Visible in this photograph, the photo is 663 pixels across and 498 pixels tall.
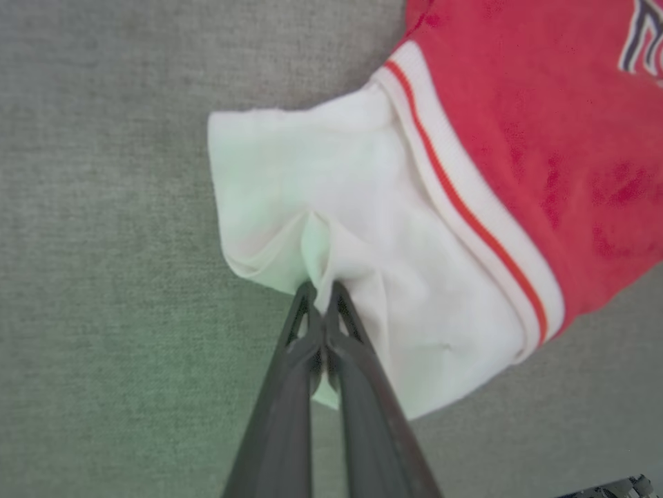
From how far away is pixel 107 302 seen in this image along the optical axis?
0.10 metres

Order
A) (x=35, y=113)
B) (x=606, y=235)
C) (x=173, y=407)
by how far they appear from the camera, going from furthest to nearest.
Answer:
1. (x=606, y=235)
2. (x=173, y=407)
3. (x=35, y=113)

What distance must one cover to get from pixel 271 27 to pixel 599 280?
16.0 cm

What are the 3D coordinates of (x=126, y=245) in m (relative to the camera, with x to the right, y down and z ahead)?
(-0.061, -0.001, 0.100)

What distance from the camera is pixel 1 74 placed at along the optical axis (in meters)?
0.09

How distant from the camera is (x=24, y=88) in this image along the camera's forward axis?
90 mm

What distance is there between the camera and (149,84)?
9.7 centimetres

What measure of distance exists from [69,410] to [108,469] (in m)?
0.03

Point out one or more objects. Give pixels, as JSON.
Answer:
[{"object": "white short sleeve", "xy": [333, 180]}]

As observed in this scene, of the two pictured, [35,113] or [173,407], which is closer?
[35,113]

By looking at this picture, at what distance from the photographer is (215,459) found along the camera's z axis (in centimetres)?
11.9

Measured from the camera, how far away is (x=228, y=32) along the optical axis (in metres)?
0.10

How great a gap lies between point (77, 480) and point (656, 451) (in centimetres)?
27.8

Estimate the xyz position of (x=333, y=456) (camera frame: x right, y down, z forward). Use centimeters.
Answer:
(0.1, 8.0, 13.2)

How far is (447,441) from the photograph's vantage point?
14.4 centimetres

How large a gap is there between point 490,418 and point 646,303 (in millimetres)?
96

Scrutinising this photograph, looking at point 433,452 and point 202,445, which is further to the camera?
point 433,452

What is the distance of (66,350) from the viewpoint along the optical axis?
10.1 cm
